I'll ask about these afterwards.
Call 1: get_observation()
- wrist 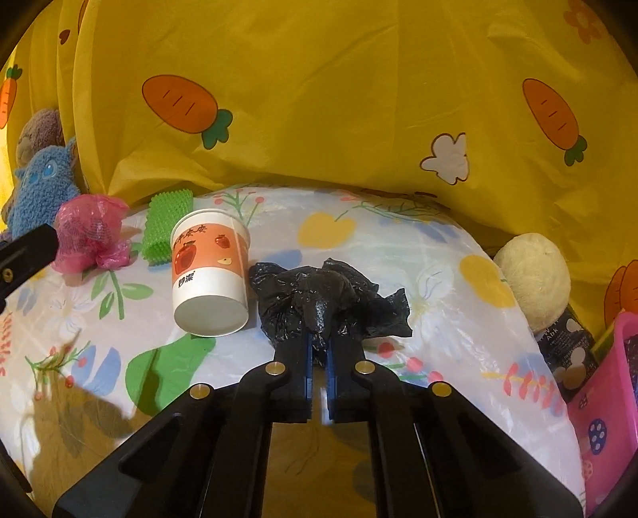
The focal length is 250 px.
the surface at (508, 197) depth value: 0.270 m
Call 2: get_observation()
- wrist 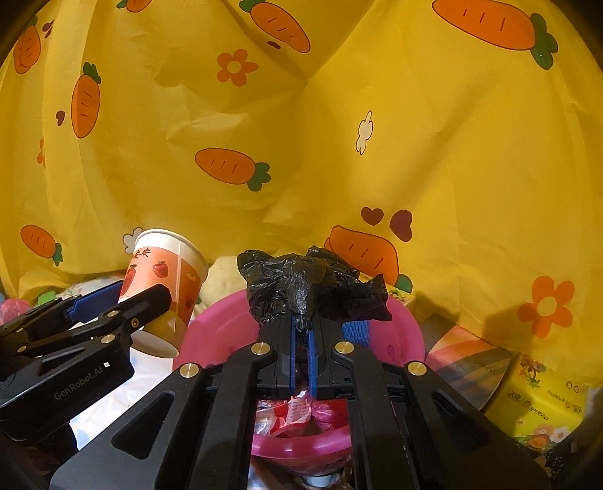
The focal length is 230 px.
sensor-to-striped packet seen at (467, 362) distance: 0.204 m
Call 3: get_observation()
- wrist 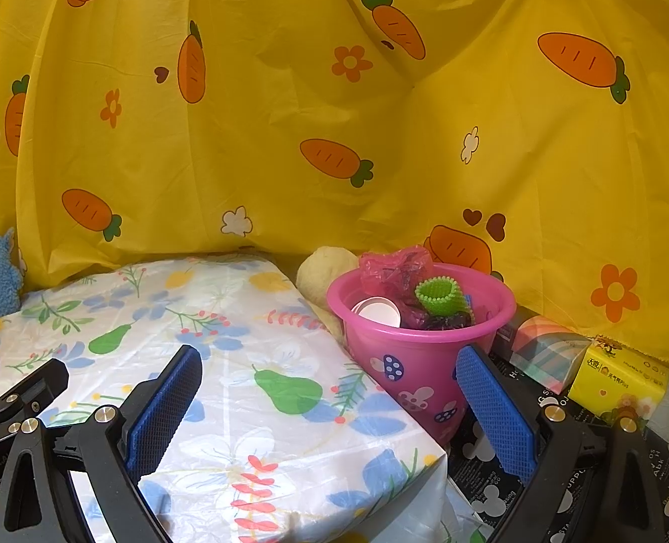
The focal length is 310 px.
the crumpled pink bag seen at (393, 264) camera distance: 0.390 m
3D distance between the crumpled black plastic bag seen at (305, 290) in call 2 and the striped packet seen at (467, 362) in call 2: 0.256 m
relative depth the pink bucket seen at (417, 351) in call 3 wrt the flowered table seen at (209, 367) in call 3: -0.048 m
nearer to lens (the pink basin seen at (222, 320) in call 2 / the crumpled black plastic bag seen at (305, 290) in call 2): the crumpled black plastic bag
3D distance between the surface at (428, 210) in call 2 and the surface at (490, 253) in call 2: 0.108 m
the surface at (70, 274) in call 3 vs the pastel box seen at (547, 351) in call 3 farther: the surface at (70, 274) in call 3
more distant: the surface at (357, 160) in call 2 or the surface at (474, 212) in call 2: the surface at (357, 160) in call 2
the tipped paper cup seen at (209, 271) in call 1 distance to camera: 0.149 m
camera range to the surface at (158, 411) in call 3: 0.073 m
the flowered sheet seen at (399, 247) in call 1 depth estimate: 0.238 m
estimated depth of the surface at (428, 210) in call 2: 0.288 m
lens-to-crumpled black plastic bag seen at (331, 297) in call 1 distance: 0.113 m
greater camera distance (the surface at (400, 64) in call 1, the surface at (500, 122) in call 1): the surface at (500, 122) in call 1
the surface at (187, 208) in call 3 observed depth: 0.534 m
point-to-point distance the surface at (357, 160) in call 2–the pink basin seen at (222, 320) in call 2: 0.309 m
